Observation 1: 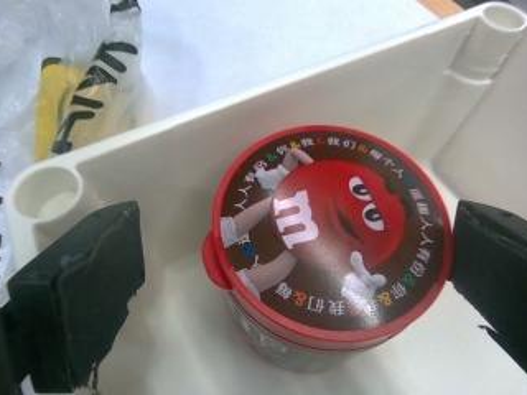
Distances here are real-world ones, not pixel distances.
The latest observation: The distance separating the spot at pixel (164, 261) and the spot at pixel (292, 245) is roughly 84 mm.
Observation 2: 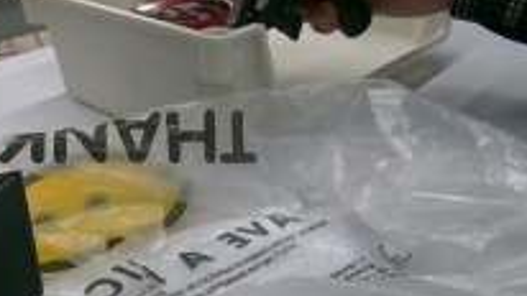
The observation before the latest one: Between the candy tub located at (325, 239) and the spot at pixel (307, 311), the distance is 18 mm.
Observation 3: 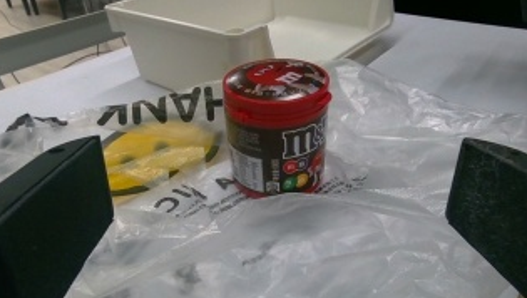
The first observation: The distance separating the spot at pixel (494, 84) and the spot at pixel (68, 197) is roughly 171 mm.
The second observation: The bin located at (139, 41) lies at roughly 324 mm from the camera.
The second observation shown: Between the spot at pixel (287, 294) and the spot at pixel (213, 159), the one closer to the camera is the spot at pixel (287, 294).
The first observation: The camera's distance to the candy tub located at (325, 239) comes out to 90 mm.
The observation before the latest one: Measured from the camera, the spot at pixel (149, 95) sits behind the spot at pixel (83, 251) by 100 mm.
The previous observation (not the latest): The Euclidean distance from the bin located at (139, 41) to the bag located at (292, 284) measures 171 mm.
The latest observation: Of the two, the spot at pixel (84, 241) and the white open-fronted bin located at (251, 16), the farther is the white open-fronted bin located at (251, 16).
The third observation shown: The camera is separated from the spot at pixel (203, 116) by 271 mm.
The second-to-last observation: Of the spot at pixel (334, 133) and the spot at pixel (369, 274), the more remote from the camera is the spot at pixel (334, 133).
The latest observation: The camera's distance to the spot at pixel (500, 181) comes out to 80 mm.
